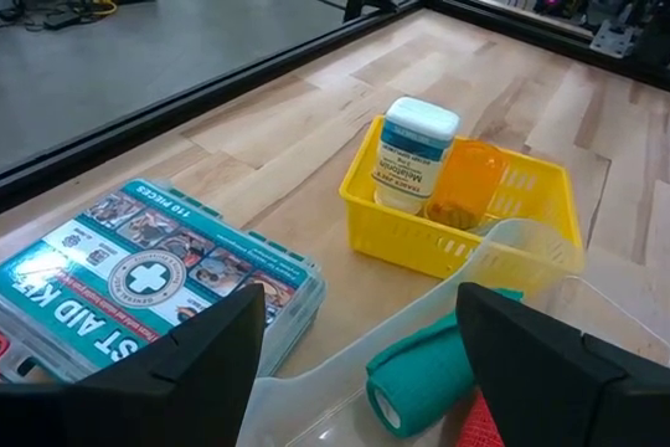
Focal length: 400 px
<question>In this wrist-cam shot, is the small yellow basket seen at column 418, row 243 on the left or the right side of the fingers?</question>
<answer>right</answer>
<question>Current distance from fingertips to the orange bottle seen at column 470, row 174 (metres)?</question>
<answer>0.217 m</answer>
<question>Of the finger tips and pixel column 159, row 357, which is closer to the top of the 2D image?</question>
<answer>the finger tips</answer>
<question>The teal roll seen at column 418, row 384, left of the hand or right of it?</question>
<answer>right</answer>
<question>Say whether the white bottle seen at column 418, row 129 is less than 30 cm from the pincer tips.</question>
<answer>yes</answer>
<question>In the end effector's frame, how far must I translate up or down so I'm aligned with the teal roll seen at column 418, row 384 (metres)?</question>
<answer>0.084 m down</answer>
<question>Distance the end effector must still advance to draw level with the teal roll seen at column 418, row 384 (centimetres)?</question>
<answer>6.2 cm</answer>
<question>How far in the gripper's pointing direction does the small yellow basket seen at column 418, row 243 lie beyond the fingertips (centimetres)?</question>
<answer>14.5 cm</answer>
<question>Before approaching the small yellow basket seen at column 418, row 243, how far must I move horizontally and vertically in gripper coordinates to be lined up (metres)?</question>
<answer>0.048 m to the right; 0.043 m down</answer>
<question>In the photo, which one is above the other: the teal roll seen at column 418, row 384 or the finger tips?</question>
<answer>the finger tips</answer>
